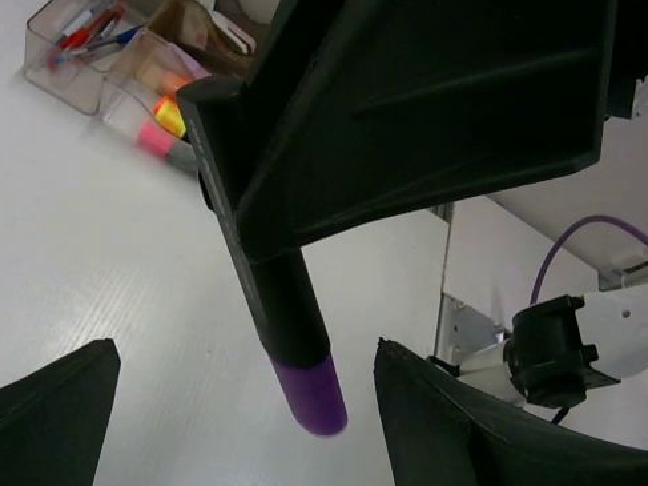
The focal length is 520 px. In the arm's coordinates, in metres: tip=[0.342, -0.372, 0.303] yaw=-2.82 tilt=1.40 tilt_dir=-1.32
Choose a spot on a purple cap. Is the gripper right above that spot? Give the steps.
Purple cap: at (314, 396)
Going straight down, the gripper lands at: (240, 351)
Gap right in the picture ≈ 0.020 m
Gap up in the picture ≈ -0.013 m
Picture right, in the arm's axes = (cos(yaw), sin(yaw)) = (cos(-2.82), sin(-2.82)) = (-0.949, -0.316)
Picture up, in the arm's axes = (-sin(yaw), cos(yaw)) = (0.316, -0.949)
Move = gap right · picture right + gap up · picture up = 0.020 · (-0.949, -0.316) + (-0.013) · (0.316, -0.949) = (-0.023, 0.006) m
Target = tip + move = (0.342, -0.372) + (-0.023, 0.006) = (0.319, -0.366) m
Length of the move = √((-0.023)² + 0.006²) = 0.024 m
Lined up (within 0.02 m)? 0.024 ≥ 0.02, so no
